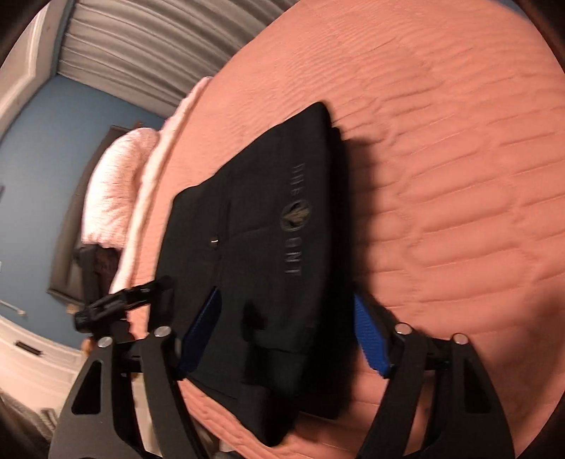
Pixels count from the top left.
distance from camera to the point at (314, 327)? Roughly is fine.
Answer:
approx. 9 cm
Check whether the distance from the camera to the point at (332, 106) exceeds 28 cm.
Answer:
no
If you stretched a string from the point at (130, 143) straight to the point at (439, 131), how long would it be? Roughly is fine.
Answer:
approx. 139 cm
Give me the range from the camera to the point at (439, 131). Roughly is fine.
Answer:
approx. 9 cm
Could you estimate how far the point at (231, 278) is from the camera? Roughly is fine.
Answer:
approx. 16 cm
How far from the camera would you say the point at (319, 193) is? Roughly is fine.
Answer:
approx. 12 cm
